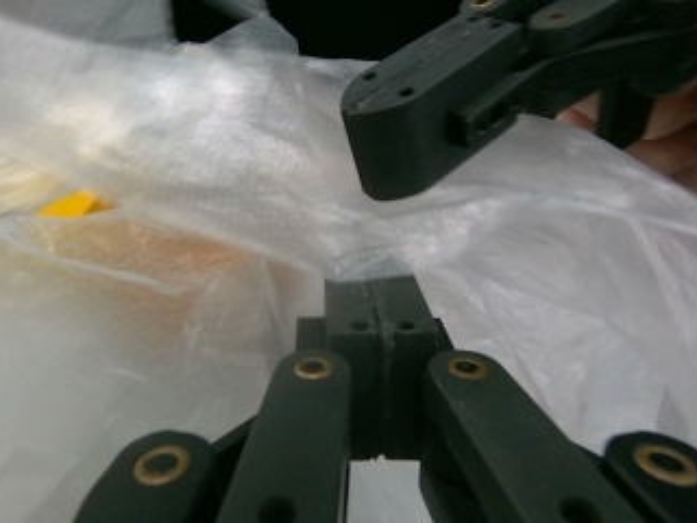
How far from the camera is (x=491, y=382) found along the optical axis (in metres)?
0.068

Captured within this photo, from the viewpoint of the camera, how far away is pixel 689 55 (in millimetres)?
114

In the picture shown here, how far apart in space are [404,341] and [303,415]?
0.023 metres

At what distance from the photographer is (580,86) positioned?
121 millimetres

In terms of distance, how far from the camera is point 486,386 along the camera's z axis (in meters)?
0.067

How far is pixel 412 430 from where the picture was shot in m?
0.079

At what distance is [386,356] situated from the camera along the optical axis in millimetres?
77

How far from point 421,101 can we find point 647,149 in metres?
0.097

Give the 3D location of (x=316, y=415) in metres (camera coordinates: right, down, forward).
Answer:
(-0.004, 0.020, 0.061)

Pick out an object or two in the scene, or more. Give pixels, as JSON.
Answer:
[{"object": "film", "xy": [184, 140]}]

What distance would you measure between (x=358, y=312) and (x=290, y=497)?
0.038m

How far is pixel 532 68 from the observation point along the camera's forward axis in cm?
11.6

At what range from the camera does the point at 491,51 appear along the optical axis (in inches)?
4.46

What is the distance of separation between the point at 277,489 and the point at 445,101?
0.090 meters

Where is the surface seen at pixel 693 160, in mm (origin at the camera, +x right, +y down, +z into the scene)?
(118, -35, 169)
